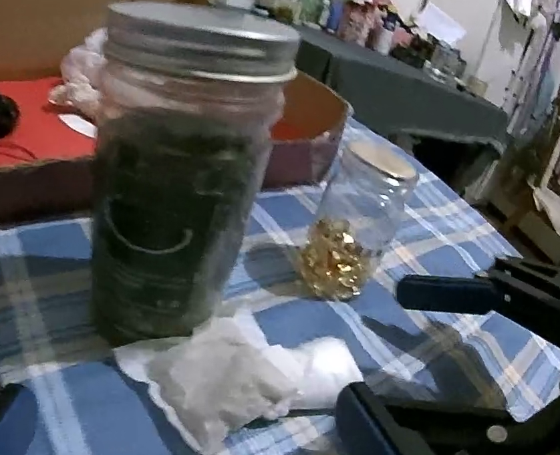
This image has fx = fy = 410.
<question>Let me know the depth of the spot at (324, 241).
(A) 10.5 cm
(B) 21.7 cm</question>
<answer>(B) 21.7 cm</answer>
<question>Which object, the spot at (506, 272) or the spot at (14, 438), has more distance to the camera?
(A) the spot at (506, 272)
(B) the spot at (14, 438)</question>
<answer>(A) the spot at (506, 272)</answer>
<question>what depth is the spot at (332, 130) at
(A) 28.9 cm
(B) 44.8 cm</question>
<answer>(A) 28.9 cm</answer>
